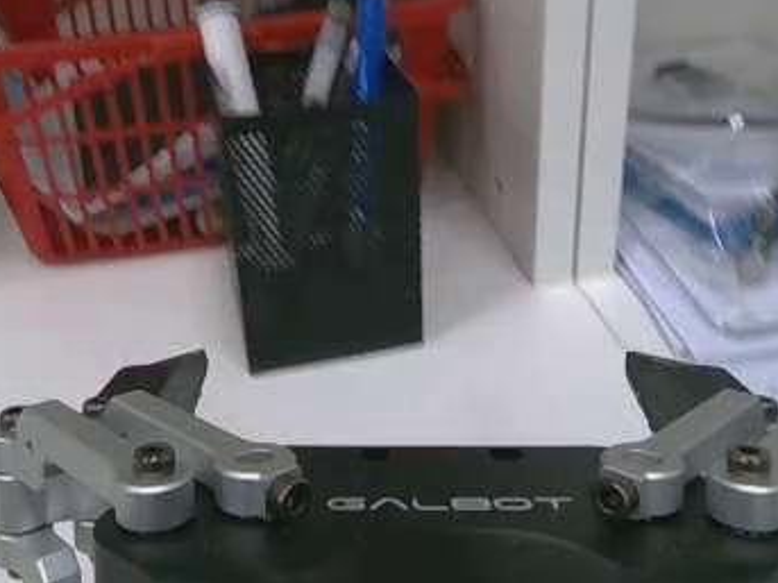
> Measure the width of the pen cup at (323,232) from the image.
I'd say 72 mm.
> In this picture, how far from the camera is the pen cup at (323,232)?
It's roughly 326 mm from the lens.
